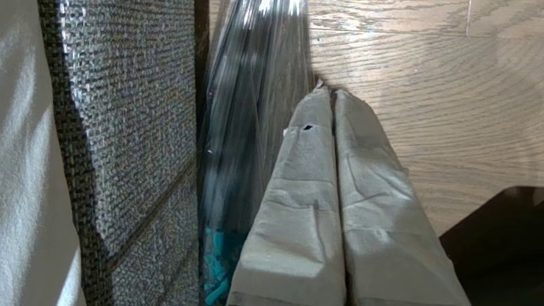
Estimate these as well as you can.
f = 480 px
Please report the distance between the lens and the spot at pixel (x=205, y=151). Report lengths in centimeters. Roughly 47.2 centimeters from the viewpoint.
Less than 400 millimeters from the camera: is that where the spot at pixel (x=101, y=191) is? yes
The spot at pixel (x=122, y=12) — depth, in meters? It's roughly 0.230 meters from the lens.
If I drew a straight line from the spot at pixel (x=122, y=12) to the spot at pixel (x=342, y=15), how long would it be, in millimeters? Around 301 millimeters.
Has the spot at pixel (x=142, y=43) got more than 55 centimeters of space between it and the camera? no
